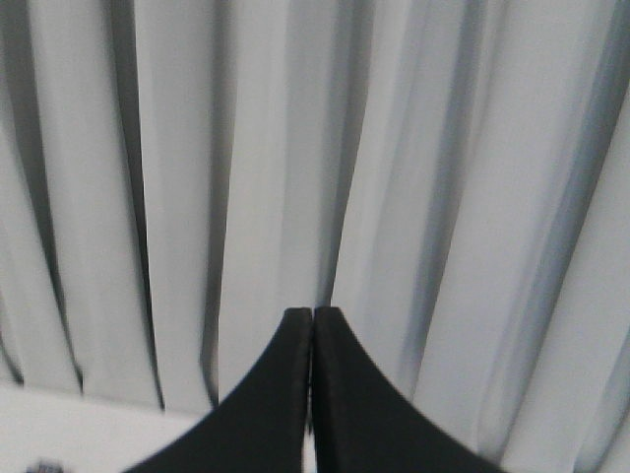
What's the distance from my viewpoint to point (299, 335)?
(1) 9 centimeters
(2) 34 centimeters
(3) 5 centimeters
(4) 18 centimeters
(1)
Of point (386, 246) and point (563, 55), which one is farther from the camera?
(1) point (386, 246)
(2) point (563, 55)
(1)
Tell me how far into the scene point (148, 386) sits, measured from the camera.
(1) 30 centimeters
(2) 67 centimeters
(2)
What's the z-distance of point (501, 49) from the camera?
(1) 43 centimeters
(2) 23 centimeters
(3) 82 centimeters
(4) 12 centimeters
(1)
